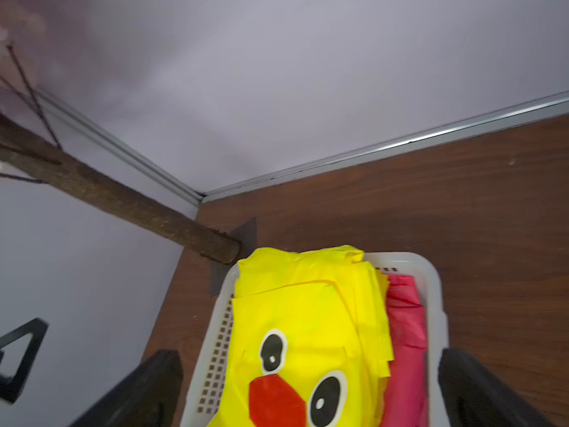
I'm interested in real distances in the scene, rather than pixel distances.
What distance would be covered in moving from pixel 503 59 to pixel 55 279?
3.029 ft

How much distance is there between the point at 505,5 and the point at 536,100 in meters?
0.164

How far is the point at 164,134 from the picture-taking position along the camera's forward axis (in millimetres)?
669

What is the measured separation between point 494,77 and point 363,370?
0.402 m

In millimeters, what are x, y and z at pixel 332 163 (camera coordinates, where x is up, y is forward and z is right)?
(103, 620, 108)

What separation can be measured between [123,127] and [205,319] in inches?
18.45

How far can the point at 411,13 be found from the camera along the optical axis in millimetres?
334

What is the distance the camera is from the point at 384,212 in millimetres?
496

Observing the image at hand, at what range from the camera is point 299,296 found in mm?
375

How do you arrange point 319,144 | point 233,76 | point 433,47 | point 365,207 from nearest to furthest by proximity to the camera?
point 433,47 → point 233,76 → point 365,207 → point 319,144

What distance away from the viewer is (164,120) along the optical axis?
62.4 cm

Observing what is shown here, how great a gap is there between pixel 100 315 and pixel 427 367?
2.433ft

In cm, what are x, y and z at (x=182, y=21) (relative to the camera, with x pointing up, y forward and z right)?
(26.3, 41.1, -15.0)

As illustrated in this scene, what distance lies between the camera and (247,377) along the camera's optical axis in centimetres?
39.4

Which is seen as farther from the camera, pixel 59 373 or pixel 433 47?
pixel 59 373

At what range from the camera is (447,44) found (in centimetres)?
35.5

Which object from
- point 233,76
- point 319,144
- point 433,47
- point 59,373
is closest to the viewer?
point 433,47

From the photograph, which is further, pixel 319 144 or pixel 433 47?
pixel 319 144

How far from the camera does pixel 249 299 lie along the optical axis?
17.21 inches

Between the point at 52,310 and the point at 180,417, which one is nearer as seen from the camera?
the point at 180,417

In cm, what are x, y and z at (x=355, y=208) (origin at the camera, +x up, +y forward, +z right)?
(0.9, 53.8, 13.9)

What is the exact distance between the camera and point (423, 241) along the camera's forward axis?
429 millimetres

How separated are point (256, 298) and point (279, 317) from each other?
0.052 metres
